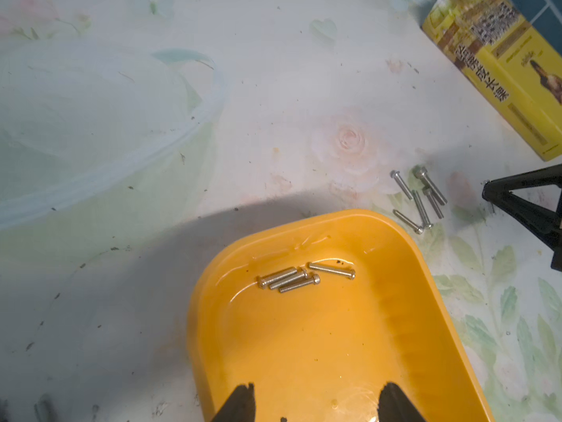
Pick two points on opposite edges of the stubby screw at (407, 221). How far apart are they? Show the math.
True size ≈ 3.7 cm
Opposite edges: (393, 212), (423, 232)
Apparent size = √((423 − 393)² + (232 − 212)²) = 36 px
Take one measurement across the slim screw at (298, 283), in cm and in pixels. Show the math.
True size ≈ 3.4 cm
Opposite edges: (279, 288), (319, 278)
Apparent size = √((319 − 279)² + (288 − 278)²) = 41 px
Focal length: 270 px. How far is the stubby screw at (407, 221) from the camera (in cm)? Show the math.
Depth = focal length × true size / apparent size = 270 × 3.7 / 36 = 27.8 cm
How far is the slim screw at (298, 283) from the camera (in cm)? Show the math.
Depth = focal length × true size / apparent size = 270 × 3.4 / 41 = 22.4 cm
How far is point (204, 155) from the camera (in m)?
0.236
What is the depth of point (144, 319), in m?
0.187
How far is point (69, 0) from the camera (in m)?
0.241
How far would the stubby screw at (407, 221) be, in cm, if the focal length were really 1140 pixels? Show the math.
Depth = focal length × true size / apparent size = 1140 × 3.7 / 36 = 117.2 cm
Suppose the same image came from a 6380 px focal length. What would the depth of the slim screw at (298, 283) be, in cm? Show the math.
Depth = focal length × true size / apparent size = 6380 × 3.4 / 41 = 529.1 cm
